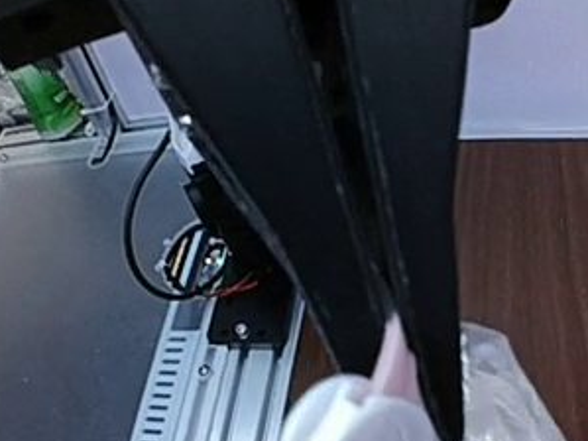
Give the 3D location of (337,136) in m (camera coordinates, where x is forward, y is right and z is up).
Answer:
(0.079, 0.005, 0.010)

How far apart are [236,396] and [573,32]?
462 mm

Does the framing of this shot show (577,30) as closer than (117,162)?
Yes

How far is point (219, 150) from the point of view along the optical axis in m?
0.07

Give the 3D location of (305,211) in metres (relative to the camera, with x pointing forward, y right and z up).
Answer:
(0.076, 0.001, 0.001)

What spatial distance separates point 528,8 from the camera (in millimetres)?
594

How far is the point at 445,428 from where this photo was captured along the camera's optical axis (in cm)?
8.1

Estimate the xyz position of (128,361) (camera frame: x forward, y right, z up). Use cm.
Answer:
(57.6, -14.9, -12.2)

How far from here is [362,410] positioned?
0.224ft

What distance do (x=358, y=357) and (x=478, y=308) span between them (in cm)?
47.0

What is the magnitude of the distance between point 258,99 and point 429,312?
0.105 feet

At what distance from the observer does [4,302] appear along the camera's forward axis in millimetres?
671

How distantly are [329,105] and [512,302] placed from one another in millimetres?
479

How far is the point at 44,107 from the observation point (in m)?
0.81

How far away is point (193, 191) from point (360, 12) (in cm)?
45.2

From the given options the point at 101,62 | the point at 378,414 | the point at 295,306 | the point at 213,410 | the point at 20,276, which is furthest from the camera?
the point at 101,62

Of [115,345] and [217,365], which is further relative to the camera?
[115,345]

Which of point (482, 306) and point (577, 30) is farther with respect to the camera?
point (577, 30)

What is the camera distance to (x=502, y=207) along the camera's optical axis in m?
0.59

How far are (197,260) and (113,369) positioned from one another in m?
0.13

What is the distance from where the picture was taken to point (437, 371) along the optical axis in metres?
0.08

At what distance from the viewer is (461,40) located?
0.242ft

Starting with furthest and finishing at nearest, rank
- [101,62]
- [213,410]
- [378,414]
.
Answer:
1. [101,62]
2. [213,410]
3. [378,414]
